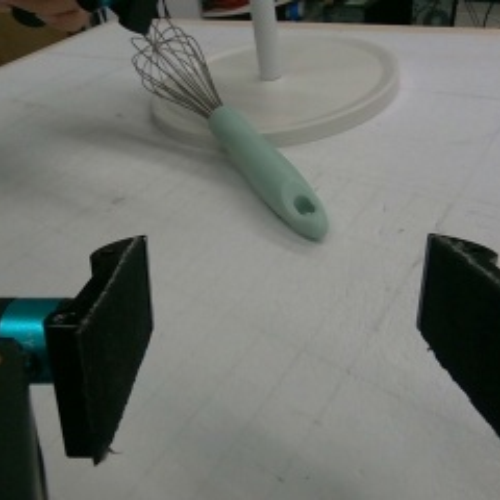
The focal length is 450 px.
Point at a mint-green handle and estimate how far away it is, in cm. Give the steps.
Position in the image: (280, 186)
Edges: (254, 189), (285, 158)
Size in pixels = sqrt((285 - 254)^2 + (189 - 158)^2) = 44 px
True size ≈ 2.5 cm
Distance from the camera = focal length * true size / size in pixels = 450 * 2.5 / 44 = 25.6 cm
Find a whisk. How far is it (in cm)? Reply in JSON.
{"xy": [167, 59], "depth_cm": 49.9}
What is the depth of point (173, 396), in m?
0.180
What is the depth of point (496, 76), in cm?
34.4
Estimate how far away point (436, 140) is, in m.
0.289
